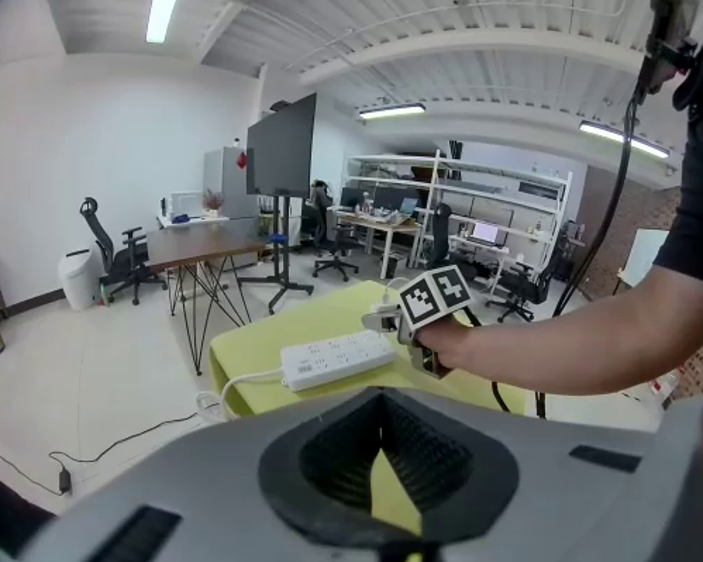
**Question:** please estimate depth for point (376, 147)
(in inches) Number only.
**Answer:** 179.0

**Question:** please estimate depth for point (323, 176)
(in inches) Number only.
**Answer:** 149.4

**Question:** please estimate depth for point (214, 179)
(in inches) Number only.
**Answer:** 87.2

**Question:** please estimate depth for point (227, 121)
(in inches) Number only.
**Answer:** 92.3

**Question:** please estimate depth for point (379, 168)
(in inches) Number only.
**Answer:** 170.4

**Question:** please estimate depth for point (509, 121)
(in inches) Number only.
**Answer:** 90.4

